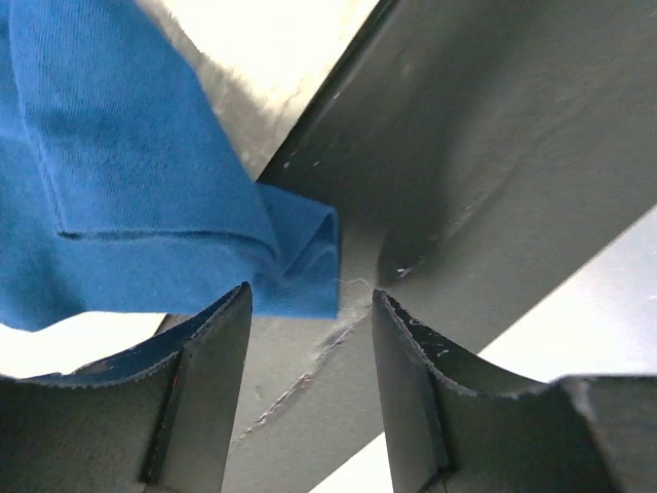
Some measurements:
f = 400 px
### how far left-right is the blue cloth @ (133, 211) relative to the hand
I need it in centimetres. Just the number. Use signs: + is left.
5.2

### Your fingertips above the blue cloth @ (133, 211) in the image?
no

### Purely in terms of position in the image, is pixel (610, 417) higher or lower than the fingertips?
lower

